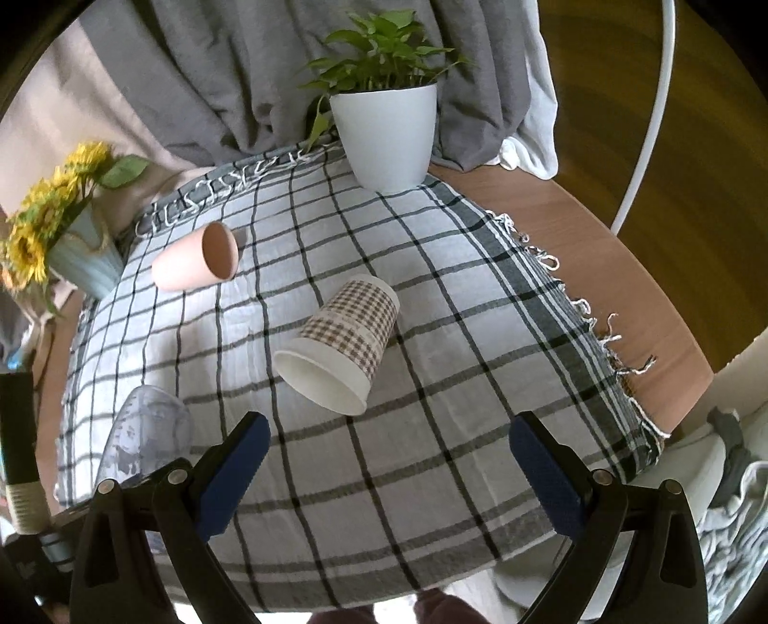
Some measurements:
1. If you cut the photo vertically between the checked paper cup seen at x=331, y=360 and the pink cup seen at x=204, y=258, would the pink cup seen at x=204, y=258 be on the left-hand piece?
yes
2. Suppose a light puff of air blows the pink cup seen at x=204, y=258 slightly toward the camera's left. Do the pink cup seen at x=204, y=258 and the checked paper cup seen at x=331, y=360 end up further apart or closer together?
further apart
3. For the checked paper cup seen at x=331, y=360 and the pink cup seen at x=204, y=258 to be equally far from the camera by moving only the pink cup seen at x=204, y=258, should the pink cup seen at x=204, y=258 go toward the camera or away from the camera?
toward the camera
